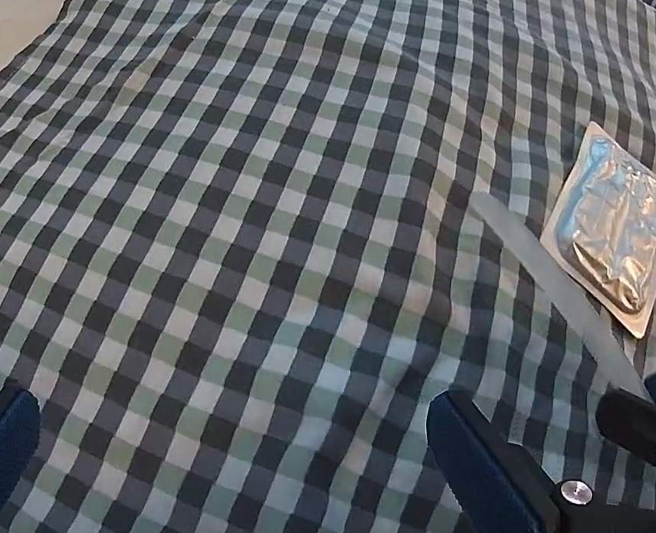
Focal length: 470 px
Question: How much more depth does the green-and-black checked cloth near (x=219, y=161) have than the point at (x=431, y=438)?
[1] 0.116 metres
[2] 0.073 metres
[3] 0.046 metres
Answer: 2

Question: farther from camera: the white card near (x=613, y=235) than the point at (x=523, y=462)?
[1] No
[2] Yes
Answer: 2

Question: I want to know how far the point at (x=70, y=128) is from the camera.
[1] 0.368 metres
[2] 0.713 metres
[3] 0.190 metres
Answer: 3

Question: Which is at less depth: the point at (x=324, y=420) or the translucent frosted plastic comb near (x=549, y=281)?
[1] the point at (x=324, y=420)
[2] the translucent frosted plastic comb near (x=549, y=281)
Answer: 1

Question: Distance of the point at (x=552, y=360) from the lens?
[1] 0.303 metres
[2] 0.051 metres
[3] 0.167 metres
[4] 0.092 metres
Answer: 3

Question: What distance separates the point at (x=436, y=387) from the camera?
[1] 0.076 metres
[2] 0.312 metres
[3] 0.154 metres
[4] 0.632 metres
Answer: 3

